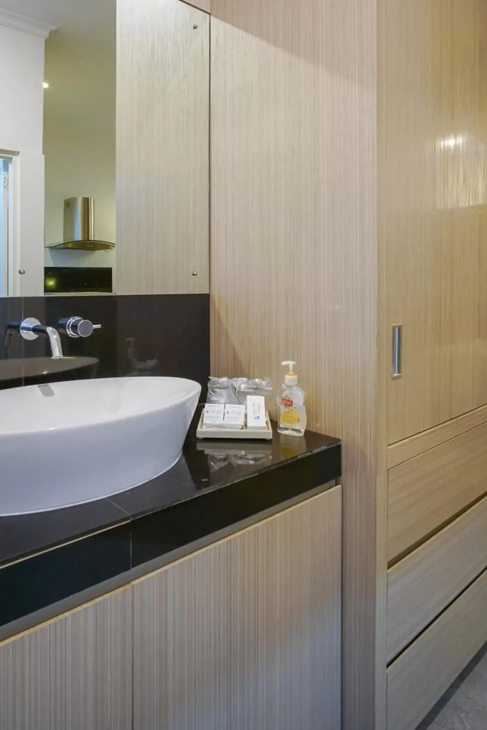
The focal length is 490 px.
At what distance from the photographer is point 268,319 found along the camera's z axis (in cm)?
128

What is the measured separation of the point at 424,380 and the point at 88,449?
2.68ft

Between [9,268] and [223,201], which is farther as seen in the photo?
[223,201]

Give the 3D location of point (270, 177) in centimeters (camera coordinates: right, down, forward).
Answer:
(7, -48, 123)

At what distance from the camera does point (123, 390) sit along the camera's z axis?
1.17 metres

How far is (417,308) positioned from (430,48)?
63 cm

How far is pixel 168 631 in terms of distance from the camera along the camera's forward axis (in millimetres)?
868

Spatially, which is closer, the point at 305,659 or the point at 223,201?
the point at 305,659

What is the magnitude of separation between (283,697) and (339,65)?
4.40ft

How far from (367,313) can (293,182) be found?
1.24ft

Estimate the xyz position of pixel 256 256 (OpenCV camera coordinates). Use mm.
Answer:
(33, -295, 1296)

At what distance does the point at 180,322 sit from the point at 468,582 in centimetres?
108

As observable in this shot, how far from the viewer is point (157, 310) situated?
1338 mm

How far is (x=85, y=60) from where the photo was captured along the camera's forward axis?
113cm

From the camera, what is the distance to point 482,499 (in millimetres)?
1547

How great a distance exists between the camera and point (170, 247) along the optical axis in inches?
53.7

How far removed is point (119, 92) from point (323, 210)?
0.63 metres

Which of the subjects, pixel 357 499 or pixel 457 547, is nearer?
pixel 357 499

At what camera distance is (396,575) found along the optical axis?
121 cm

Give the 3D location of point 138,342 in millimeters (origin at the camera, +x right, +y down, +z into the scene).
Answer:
(-283, -65, 1305)

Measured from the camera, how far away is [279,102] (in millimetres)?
1173
